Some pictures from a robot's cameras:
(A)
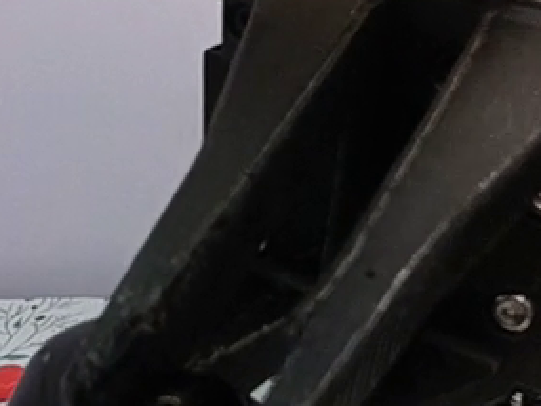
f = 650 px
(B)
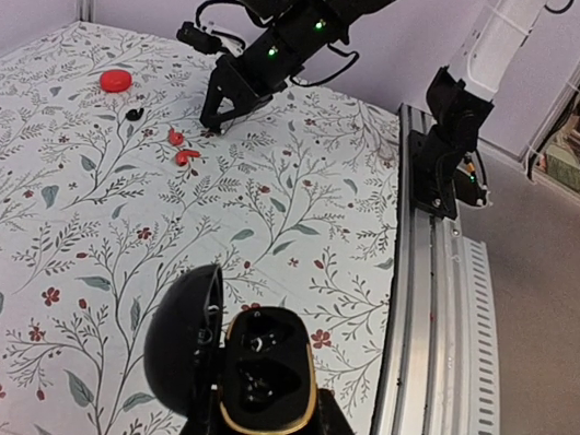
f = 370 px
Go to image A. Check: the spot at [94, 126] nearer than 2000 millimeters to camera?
yes
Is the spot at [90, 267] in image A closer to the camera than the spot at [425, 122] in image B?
no
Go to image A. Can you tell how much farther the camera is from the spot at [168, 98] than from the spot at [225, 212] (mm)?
699 millimeters
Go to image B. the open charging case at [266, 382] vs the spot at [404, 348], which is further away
the spot at [404, 348]
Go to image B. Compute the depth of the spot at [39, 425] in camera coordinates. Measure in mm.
187 millimeters
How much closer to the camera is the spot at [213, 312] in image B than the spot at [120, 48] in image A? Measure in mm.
669 millimeters
